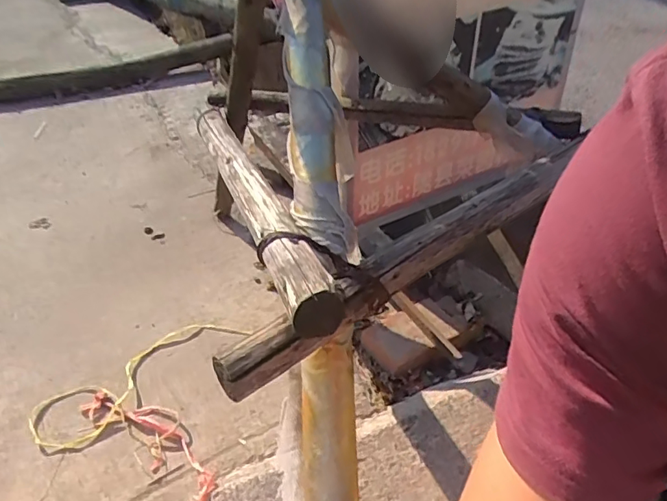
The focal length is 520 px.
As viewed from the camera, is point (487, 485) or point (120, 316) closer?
point (487, 485)

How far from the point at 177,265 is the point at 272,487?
0.610m

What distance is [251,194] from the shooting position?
665mm

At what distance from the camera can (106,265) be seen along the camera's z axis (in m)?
1.189

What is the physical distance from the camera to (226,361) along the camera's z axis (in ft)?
1.456

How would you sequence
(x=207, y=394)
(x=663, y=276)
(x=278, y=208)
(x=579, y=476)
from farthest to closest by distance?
(x=207, y=394), (x=278, y=208), (x=579, y=476), (x=663, y=276)

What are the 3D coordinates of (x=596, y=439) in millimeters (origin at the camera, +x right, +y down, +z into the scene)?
(117, 84, 231)

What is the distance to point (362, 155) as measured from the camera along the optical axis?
1065 millimetres

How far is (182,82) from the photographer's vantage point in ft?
6.877

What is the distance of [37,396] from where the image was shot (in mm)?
933

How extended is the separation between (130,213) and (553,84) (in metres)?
1.124

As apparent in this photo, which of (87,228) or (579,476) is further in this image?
(87,228)

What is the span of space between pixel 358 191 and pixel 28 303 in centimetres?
73.6

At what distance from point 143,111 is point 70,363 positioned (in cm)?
113.2

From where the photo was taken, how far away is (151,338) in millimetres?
1018

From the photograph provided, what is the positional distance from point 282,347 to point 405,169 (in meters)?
0.774

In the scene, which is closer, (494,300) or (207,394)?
(207,394)

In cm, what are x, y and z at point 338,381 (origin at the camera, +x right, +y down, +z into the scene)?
(0.5, 13.3, 52.5)

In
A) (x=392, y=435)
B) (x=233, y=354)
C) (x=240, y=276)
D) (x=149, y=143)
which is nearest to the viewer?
(x=233, y=354)

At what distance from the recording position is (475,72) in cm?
112.8

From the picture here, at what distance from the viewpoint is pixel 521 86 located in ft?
4.047

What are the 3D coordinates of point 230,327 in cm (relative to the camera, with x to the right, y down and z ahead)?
(-20.7, 15.4, 103.6)

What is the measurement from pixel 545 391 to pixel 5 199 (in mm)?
1539
